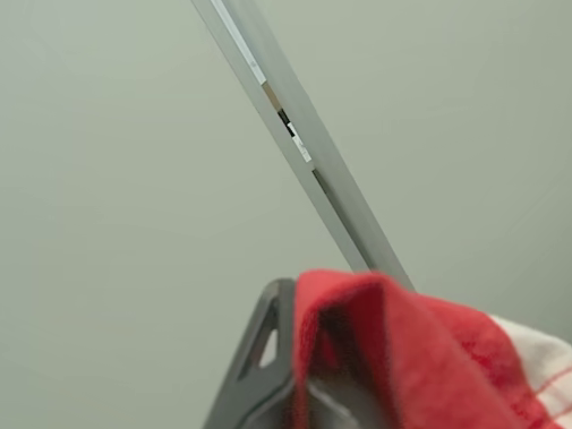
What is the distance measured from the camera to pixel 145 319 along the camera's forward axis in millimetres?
647

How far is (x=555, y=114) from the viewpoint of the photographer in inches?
44.40

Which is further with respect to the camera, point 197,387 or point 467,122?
point 467,122

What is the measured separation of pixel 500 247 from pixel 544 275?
0.130 metres

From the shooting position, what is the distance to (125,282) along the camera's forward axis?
0.641 meters

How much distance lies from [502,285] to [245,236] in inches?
19.93

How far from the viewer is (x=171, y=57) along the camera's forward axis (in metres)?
0.717

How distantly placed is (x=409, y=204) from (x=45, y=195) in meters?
0.539

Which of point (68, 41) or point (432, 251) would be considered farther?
point (432, 251)

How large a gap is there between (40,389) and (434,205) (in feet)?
2.132

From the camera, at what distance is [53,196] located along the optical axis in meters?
0.611

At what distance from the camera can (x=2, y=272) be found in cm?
57.0

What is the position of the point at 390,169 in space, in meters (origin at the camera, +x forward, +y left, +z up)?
(0.887, -0.164, 0.069)

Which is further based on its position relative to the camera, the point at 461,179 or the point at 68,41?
the point at 461,179

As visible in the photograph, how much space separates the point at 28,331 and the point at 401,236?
21.78 inches

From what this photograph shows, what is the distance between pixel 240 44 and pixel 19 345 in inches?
18.84

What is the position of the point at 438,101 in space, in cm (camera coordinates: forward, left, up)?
(96.5, -25.7, 18.7)

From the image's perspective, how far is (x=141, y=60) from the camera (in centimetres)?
69.2

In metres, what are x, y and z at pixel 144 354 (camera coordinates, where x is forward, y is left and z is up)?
(0.637, 0.166, -0.165)

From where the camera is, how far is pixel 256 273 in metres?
0.717

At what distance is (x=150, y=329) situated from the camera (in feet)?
2.124
